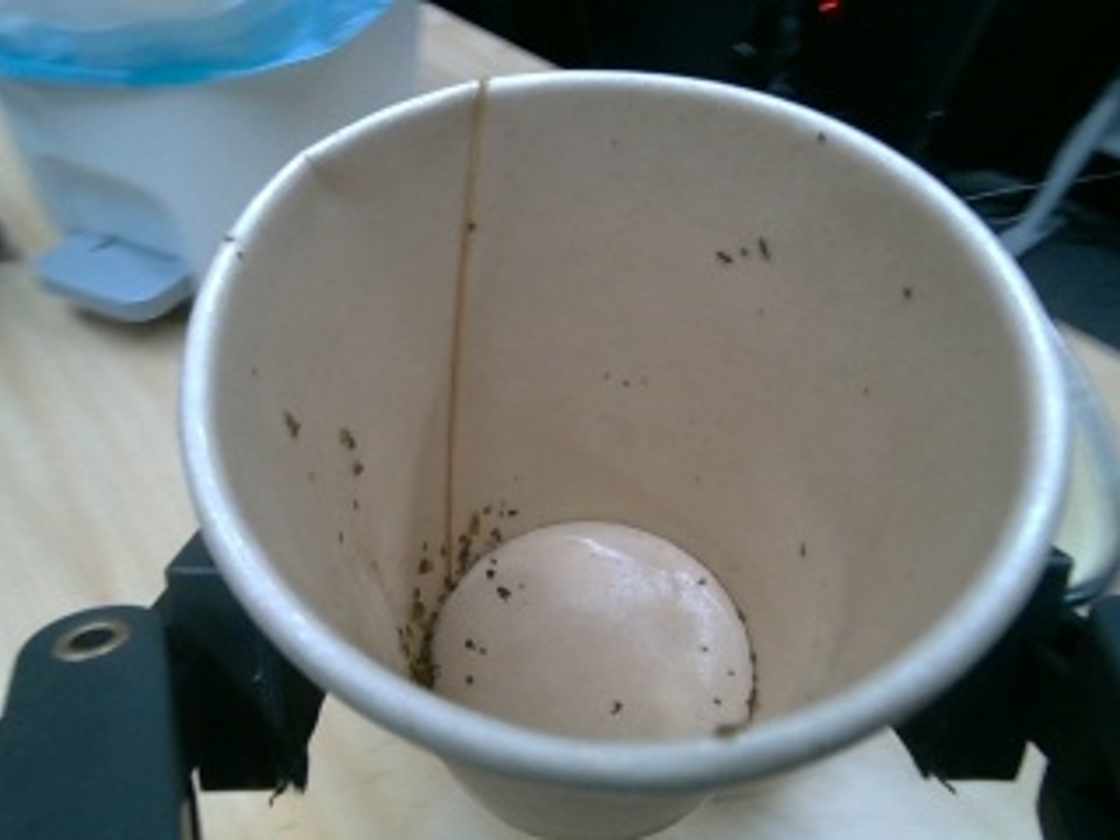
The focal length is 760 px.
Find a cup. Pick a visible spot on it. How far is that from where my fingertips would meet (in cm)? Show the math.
Where the fingertips would meet: at (576, 464), depth ≈ 11.2 cm
Cup: at (596, 299), depth ≈ 11.7 cm
Forward = object depth - fingertip depth = 11.7 - 11.2 = 0.5 cm
Right of the fingertips ≈ 0.3 cm
Down from the fingertips ≈ -2.5 cm
Distance = sqrt(forward^2 + right^2 + down^2) = sqrt(0.5^2 + 0.3^2 + (-2.5)^2) = 2.6 cm
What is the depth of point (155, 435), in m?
0.32
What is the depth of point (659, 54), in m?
1.70
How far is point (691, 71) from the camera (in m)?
1.69
